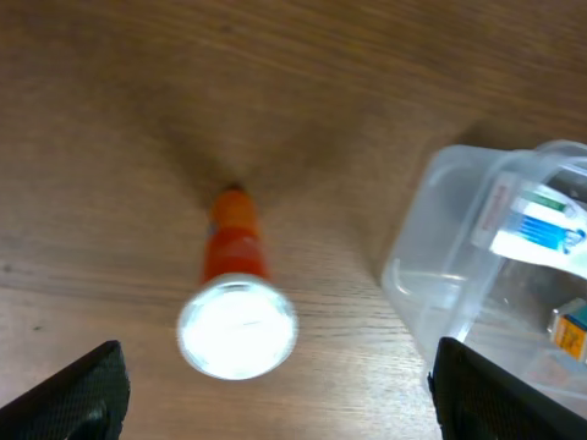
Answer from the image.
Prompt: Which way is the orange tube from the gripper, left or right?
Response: Left.

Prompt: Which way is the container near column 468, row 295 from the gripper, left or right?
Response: Right.

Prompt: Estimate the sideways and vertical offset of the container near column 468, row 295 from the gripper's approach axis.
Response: Right by 8.3 cm / down by 3.5 cm.

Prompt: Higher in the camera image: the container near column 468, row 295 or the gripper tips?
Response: The container near column 468, row 295.

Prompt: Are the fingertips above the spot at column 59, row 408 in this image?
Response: Yes.

